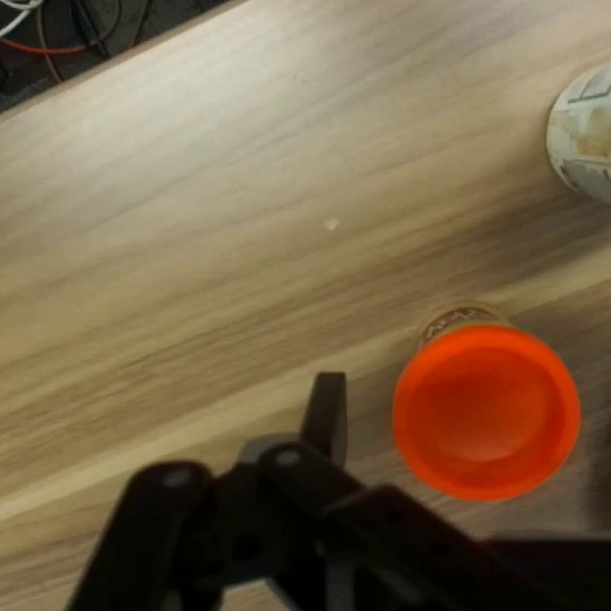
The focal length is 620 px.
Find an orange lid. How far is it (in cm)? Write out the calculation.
Location: (486, 400)
Endpoints: (393, 412), (580, 412)
Span in the image = 580 - 393 = 187 px
True span ≈ 5.0 cm
Depth = focal length * true span / span in the image = 620 * 5.0 / 187 = 16.6 cm
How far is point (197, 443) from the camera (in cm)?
23.4
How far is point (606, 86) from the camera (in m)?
0.147
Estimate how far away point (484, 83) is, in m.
0.197
